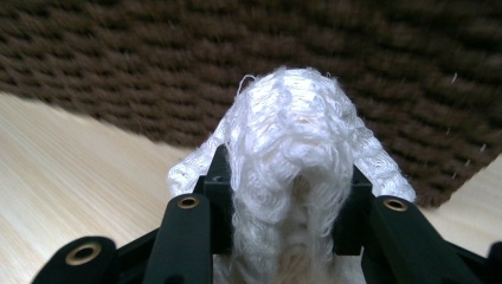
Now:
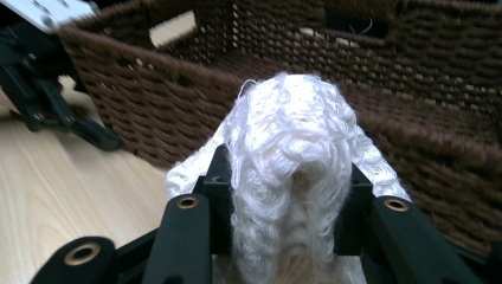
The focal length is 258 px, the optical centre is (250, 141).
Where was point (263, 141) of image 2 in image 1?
moved
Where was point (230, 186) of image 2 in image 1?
moved
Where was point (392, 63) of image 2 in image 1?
out of view
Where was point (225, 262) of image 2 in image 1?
moved
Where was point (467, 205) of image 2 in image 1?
[299, 33]
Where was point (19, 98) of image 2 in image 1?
moved
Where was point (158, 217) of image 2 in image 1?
[24, 148]
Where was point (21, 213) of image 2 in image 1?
out of view
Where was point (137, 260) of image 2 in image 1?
on the gripper
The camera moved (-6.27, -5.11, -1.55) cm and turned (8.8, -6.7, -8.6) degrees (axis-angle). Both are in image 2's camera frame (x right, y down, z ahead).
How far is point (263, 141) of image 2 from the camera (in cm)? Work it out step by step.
Same point in image 1: it moved, so can't triangulate
Depth ≈ 7.0 cm
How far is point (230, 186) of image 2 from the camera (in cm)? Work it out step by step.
Same point in image 1: it moved, so can't triangulate
Depth ≈ 7.4 cm
